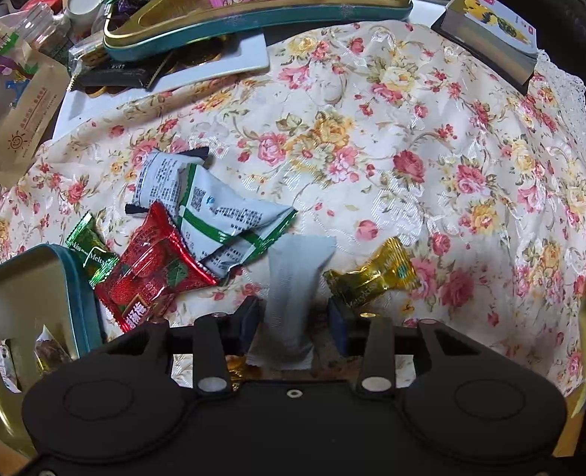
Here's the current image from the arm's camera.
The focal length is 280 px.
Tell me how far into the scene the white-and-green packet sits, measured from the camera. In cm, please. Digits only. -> 14.3
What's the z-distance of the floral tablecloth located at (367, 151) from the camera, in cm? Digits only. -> 17.6
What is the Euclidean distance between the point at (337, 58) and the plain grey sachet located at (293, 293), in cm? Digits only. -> 18.1
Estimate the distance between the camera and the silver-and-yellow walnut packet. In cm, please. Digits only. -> not in view
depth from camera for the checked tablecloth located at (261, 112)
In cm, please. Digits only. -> no checked tablecloth visible
